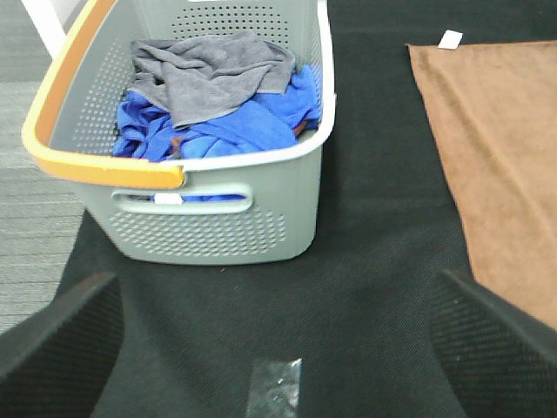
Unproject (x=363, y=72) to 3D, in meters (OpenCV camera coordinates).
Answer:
(0.139, -0.188, 0.691)

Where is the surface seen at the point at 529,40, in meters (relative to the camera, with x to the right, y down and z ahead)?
(0.415, -0.245, 0.711)

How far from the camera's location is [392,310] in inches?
17.50

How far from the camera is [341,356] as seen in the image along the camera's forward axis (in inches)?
16.53

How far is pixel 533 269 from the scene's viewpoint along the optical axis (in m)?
0.460

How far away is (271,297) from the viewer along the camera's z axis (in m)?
0.463

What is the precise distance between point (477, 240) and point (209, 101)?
371mm

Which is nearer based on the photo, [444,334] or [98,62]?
[444,334]

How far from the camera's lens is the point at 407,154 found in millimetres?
576

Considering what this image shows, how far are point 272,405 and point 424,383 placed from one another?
141 mm

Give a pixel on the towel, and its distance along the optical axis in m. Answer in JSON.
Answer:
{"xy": [496, 166], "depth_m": 0.551}

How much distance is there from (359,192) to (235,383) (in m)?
0.266

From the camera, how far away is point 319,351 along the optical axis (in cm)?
42.4

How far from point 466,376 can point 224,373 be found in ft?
1.162

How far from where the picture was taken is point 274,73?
613mm

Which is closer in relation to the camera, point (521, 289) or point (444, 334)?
point (444, 334)

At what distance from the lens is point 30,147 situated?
34.6 centimetres
